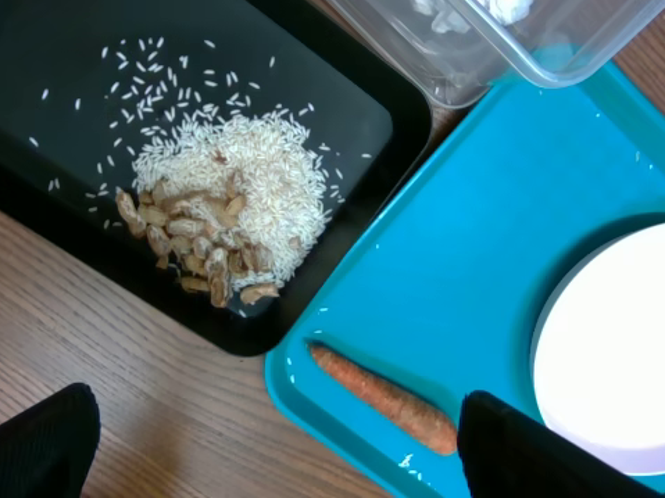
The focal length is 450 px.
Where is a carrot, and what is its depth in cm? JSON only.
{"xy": [413, 415], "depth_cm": 30.3}
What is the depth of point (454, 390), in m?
0.33
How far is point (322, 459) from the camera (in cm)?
33.6
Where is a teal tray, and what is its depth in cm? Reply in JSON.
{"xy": [564, 169], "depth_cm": 29.5}
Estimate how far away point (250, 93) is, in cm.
27.6
